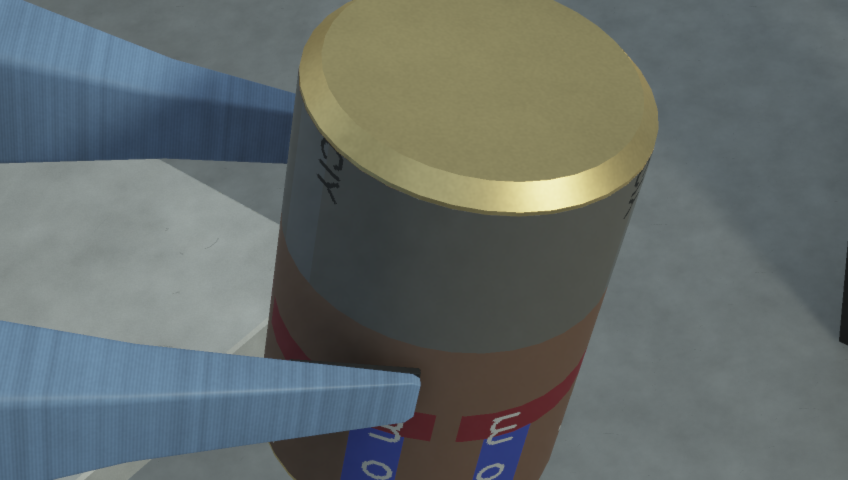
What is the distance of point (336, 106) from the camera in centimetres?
29.1

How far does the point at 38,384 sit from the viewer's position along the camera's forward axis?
284 mm

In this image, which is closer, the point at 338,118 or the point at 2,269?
the point at 338,118

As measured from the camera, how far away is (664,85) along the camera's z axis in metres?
2.30

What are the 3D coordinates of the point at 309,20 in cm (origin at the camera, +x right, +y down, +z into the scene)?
(-19.2, -36.8, 254.4)

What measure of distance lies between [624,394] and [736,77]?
2.129 ft

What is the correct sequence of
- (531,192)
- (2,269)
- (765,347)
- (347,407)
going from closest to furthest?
(531,192) < (347,407) < (2,269) < (765,347)

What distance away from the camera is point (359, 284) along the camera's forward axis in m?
0.30

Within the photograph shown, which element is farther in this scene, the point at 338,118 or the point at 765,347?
the point at 765,347

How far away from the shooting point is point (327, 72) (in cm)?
29.8

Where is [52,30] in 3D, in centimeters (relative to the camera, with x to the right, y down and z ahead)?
(-8.8, -4.9, 35.8)

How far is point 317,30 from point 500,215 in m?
0.06

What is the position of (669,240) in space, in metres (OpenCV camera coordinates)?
(0.332, 0.001, 2.052)

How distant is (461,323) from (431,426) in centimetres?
3.3

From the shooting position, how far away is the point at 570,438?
1.82 metres

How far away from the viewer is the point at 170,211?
36.39 inches

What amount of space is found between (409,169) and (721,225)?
182.4cm

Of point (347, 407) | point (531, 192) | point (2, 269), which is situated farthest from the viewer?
point (2, 269)

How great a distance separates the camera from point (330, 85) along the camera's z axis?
29.5 centimetres

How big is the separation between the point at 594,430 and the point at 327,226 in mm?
1562

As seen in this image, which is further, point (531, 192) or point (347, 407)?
point (347, 407)

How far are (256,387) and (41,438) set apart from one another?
0.04m

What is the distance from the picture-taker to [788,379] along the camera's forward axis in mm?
1849
